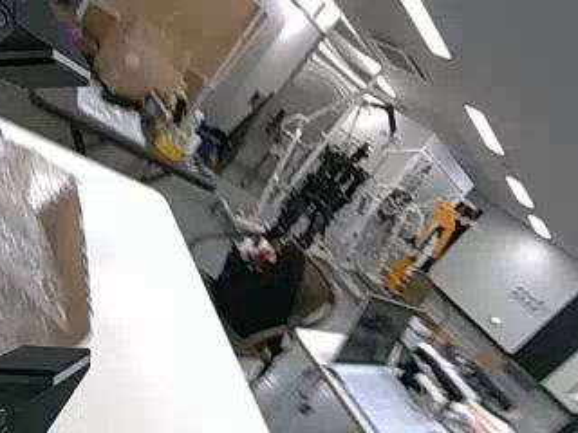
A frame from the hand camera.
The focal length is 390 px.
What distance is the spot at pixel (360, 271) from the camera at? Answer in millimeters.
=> Approximately 5607 mm.
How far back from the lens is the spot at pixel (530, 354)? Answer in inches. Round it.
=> Roughly 335 in.
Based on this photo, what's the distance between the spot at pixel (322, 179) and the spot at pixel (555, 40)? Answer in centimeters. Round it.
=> Around 194 cm.
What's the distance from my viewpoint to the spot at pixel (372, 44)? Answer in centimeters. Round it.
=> Somewhere near 560 cm.
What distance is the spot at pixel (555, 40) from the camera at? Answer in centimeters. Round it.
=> Roughly 288 cm from the viewpoint.
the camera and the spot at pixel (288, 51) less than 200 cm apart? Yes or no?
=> No
